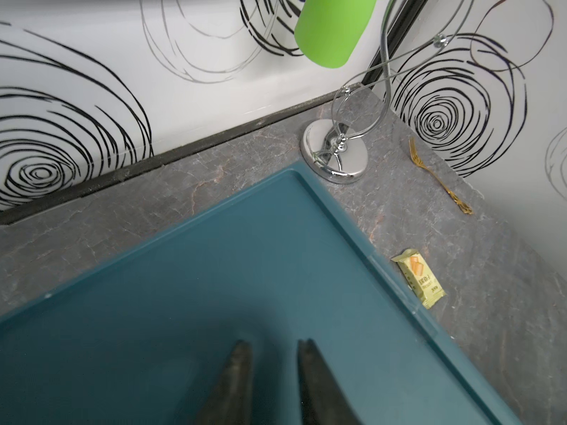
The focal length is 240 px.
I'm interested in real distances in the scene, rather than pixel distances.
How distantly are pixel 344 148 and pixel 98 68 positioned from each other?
0.41 metres

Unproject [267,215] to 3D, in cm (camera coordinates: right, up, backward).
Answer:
(-0.9, -0.2, -13.1)

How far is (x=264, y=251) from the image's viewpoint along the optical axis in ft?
0.40

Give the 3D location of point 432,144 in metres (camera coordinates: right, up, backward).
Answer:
(0.405, 0.173, -0.669)

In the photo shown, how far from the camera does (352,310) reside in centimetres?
11.7

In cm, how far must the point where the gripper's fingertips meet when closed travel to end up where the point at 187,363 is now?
3.8

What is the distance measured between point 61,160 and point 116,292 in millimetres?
320

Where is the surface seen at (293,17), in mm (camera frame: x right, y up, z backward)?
(16, 306, -400)

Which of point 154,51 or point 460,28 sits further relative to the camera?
point 460,28

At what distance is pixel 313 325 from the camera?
4.35 inches

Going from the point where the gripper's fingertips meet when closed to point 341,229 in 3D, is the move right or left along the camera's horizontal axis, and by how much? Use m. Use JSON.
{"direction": "right", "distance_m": 0.036}

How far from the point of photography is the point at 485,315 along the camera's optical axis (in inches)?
16.74

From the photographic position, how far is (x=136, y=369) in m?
0.10

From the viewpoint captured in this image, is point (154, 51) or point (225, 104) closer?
point (154, 51)

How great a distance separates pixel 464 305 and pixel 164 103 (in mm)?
584

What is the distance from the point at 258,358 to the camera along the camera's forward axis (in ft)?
0.33

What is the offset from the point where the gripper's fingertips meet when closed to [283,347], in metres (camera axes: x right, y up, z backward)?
(0.004, -0.005, -0.010)

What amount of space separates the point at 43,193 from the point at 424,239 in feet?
2.06

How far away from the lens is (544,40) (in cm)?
46.1

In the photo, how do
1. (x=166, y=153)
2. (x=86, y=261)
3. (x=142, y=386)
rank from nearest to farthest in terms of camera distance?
1. (x=142, y=386)
2. (x=86, y=261)
3. (x=166, y=153)

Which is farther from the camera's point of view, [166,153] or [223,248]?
[166,153]

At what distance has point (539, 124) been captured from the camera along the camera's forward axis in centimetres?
50.7

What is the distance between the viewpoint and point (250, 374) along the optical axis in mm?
97

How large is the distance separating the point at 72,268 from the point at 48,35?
0.767ft

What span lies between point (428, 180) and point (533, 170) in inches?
8.55

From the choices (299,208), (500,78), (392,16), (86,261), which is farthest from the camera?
(392,16)

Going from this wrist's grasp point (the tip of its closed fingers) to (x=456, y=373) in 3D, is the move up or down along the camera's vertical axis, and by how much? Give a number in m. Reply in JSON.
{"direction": "down", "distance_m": 0.019}
